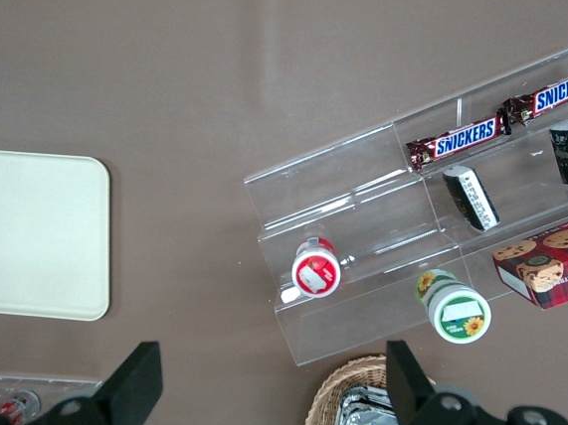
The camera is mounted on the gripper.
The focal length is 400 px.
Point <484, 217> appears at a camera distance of 0.432 m.
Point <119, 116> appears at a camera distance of 0.591 m.
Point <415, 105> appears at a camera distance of 0.547 m.
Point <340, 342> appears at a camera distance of 0.508 m.
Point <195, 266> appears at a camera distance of 0.612 m.
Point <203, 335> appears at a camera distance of 0.628 m.
